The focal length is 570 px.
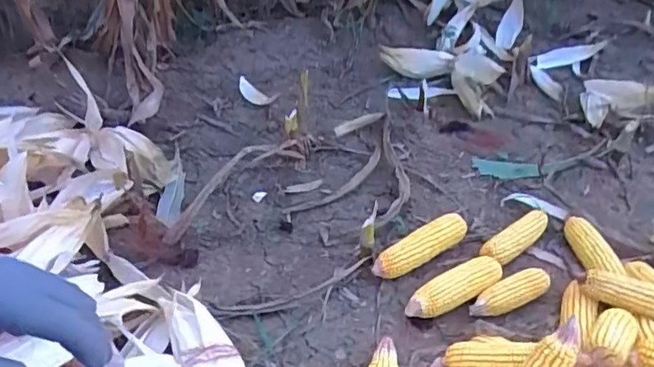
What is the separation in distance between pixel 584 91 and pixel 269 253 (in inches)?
40.00

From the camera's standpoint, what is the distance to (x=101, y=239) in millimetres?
990

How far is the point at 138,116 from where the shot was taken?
1440 millimetres

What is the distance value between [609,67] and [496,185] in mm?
800

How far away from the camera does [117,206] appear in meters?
1.009

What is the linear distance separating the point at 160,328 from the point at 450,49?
119.6cm

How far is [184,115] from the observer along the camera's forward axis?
1491mm

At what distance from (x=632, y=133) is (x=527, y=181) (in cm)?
27.9

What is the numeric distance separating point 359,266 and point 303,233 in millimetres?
197

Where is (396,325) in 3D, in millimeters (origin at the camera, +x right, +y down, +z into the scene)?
(115, 235, 944)

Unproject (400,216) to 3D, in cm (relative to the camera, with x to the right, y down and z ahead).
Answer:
(14.4, 6.5, 111.6)

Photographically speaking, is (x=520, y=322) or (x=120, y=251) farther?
(x=120, y=251)

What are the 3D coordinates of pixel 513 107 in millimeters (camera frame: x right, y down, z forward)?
(509, -208, 1559)

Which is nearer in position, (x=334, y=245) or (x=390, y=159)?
(x=334, y=245)

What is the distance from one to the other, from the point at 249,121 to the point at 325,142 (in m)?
0.278

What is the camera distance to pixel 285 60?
189.6 cm

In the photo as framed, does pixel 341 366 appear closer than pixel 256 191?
Yes

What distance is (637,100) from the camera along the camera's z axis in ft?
4.569

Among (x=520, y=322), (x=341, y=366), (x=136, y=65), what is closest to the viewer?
(x=341, y=366)

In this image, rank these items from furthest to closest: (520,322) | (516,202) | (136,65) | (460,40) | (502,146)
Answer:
(460,40) → (136,65) → (502,146) → (516,202) → (520,322)

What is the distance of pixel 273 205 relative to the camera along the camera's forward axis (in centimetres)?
124.4

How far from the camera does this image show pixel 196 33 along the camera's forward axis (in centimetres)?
193.9

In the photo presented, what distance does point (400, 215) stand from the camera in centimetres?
111.5
